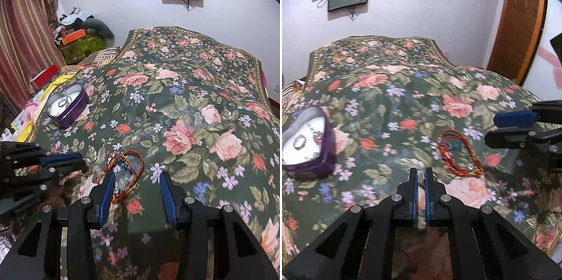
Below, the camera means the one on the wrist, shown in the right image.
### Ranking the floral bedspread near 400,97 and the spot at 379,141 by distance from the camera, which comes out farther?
The floral bedspread near 400,97.

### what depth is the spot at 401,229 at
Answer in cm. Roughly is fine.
10cm.

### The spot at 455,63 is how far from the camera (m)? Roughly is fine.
1.75m.

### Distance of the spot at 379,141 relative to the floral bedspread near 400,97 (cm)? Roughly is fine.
8cm.

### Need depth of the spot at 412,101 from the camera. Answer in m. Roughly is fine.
0.20m.

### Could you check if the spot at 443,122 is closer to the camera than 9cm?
Nope.

